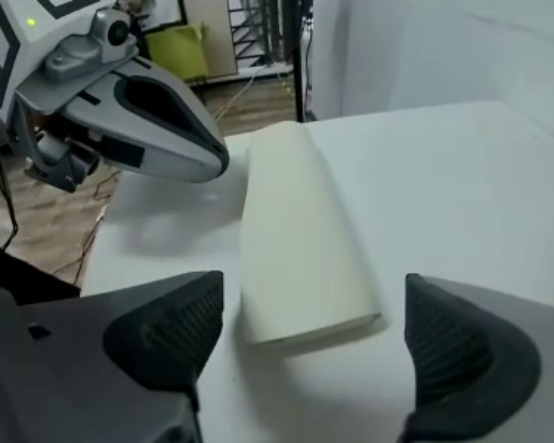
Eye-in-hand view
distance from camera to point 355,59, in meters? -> 0.738 meters
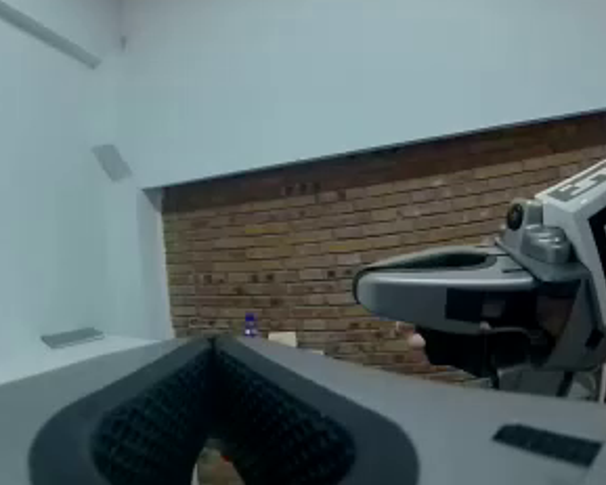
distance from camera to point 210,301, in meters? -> 1.700 meters
